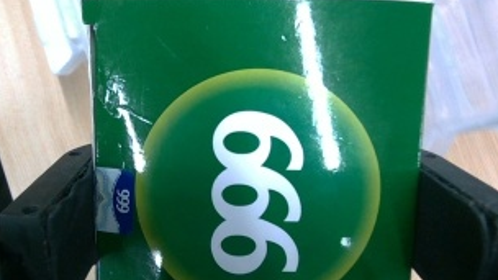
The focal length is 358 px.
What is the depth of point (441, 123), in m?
0.30
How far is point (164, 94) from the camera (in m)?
0.08
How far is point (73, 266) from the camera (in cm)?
7.3
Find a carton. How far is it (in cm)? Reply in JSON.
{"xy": [252, 107], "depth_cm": 7.7}
